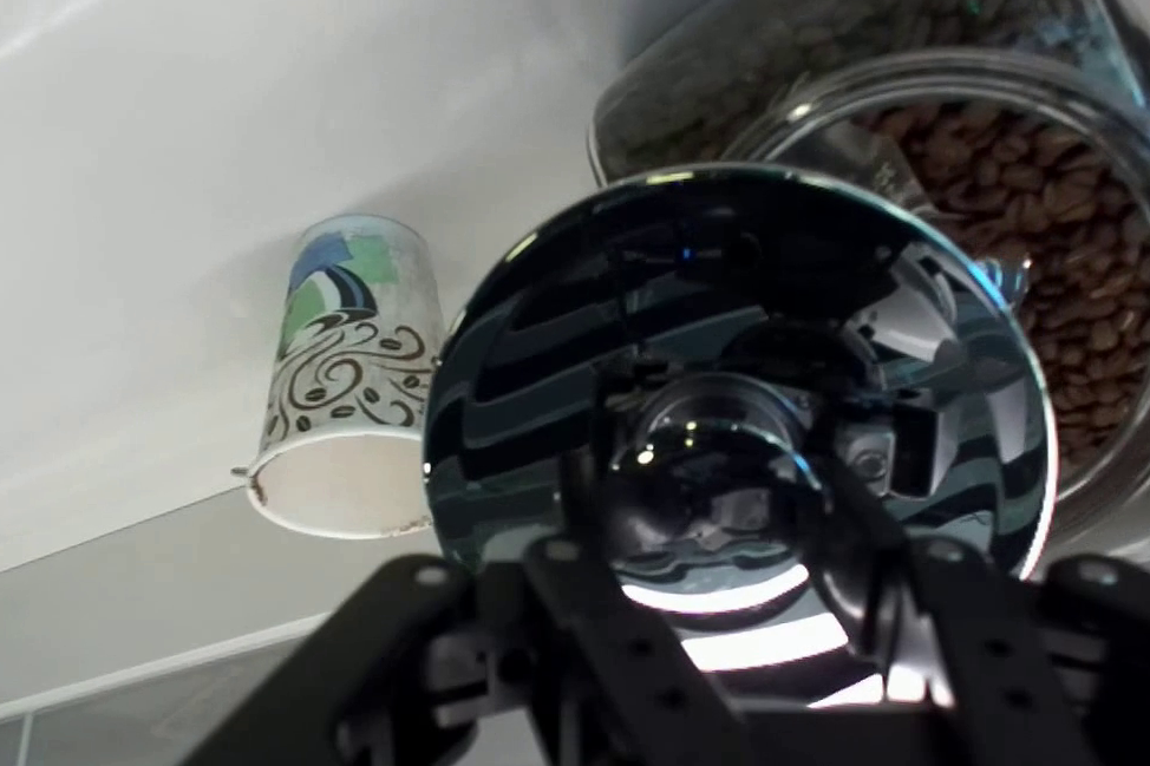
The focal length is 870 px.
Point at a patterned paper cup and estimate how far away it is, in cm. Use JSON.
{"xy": [350, 340], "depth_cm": 32.1}
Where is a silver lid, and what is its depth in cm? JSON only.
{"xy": [533, 352], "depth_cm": 18.1}
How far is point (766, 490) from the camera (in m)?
0.153
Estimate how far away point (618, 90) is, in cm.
27.9
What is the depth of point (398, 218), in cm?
36.4
